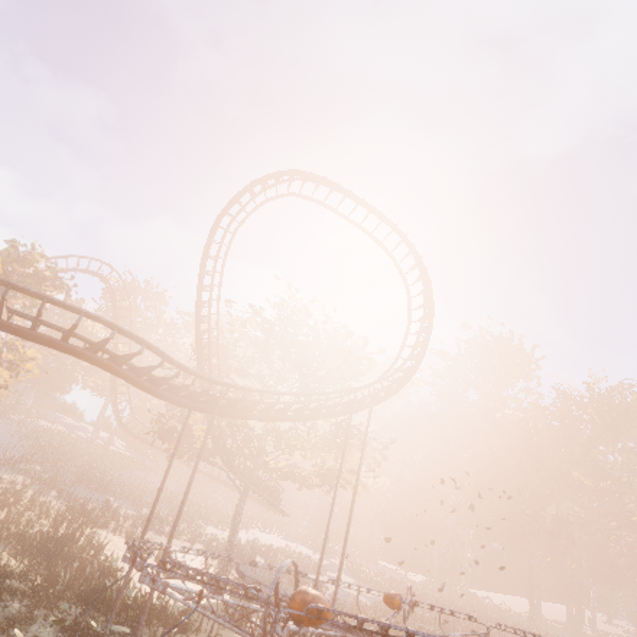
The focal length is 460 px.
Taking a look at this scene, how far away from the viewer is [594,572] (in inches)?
3020

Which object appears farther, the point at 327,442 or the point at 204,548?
the point at 204,548

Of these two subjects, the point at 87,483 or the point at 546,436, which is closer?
the point at 87,483

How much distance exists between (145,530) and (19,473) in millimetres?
28228

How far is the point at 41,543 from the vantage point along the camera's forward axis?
84.2ft

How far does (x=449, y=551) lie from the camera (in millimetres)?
67882

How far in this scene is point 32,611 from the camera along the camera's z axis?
17.0 metres

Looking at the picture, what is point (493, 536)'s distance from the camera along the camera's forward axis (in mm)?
57671

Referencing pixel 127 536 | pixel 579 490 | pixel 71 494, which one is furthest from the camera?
pixel 579 490

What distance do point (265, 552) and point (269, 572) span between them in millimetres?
6166

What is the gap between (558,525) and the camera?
5286 cm

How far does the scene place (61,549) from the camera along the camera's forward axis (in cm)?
2681

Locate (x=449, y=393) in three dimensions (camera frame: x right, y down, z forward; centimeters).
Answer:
(2288, 1306, 7855)

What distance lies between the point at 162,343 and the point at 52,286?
41.1 metres

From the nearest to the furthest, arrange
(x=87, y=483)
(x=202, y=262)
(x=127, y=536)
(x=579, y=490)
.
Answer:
(x=202, y=262)
(x=127, y=536)
(x=87, y=483)
(x=579, y=490)

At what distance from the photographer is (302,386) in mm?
34226

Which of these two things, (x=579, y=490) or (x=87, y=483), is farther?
(x=579, y=490)

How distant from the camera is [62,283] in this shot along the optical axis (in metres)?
33.3

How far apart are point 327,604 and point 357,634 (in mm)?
3906

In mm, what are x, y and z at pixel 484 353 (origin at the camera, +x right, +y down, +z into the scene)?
(26289, 5550, 71297)

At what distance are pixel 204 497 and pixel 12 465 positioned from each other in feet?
103

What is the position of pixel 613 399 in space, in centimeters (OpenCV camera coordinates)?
(4344, 1198, 6571)

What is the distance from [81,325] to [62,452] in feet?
93.0
